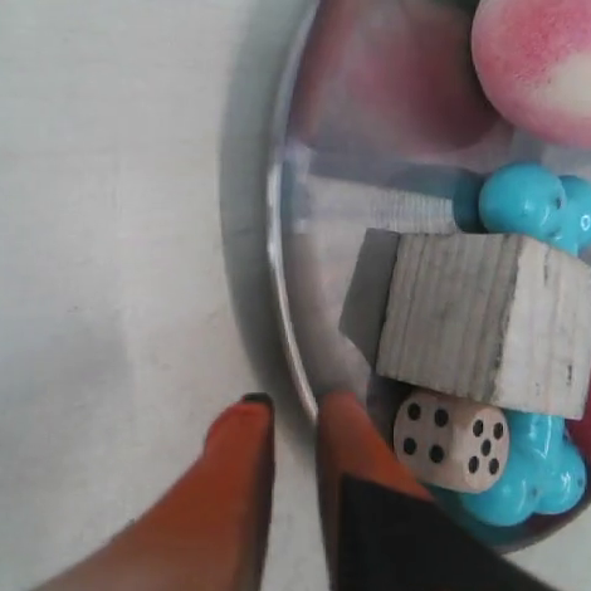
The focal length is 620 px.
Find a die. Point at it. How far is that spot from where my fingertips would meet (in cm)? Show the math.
Where the fingertips would meet: pixel (301, 438), depth ≈ 12.0 cm
Die: pixel (452, 439), depth ≈ 20.0 cm
Ahead = object depth - fingertip depth = 20.0 - 12.0 = 8.0 cm
Right of the fingertips ≈ 4.9 cm
Down from the fingertips ≈ 2.1 cm
Straight-line distance = √(ahead² + right² + down²) = √(8.0² + 4.9² + 2.1²) = 9.6 cm
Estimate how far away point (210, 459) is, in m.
0.09
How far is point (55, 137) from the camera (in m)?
0.15
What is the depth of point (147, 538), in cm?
7.0
